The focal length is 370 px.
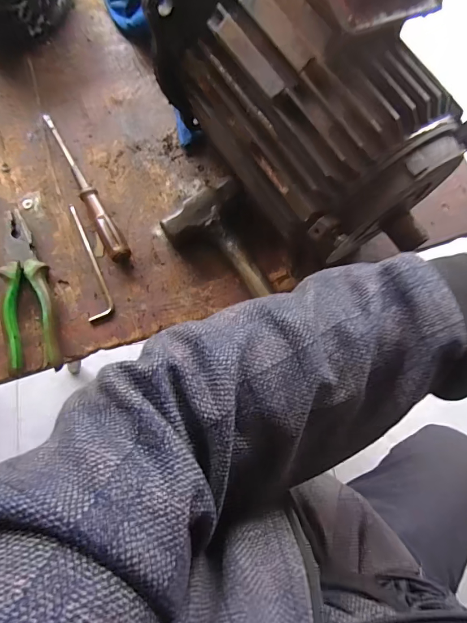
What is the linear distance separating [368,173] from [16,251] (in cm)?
38.9

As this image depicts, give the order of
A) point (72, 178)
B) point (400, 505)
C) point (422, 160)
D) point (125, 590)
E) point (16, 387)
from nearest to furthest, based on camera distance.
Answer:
point (125, 590) < point (422, 160) < point (72, 178) < point (400, 505) < point (16, 387)

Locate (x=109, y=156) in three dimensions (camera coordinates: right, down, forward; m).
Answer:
(-0.161, -0.202, 0.481)

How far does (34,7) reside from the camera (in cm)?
47.3

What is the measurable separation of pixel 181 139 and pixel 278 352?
38.2 cm

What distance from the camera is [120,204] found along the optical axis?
18.31 inches

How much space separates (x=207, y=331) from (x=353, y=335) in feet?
0.275

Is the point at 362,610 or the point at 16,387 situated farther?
the point at 16,387

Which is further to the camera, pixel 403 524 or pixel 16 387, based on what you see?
pixel 16 387

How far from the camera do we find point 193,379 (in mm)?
192

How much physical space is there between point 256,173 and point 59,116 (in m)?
0.315

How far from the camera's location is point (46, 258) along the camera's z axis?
17.60 inches

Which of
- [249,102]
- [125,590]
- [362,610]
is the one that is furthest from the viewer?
[249,102]

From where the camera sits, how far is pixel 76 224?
1.491 ft

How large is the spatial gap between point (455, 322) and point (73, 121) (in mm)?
507

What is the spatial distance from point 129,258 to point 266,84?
0.244 meters

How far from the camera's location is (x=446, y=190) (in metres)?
0.467

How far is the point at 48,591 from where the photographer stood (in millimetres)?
127

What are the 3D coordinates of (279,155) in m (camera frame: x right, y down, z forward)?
(0.039, -0.133, 0.314)

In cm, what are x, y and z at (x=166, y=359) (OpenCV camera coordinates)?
(-3.5, 2.5, 19.2)

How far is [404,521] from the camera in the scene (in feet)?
1.635

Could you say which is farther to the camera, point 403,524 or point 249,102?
point 403,524

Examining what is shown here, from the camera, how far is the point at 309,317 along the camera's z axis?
212mm
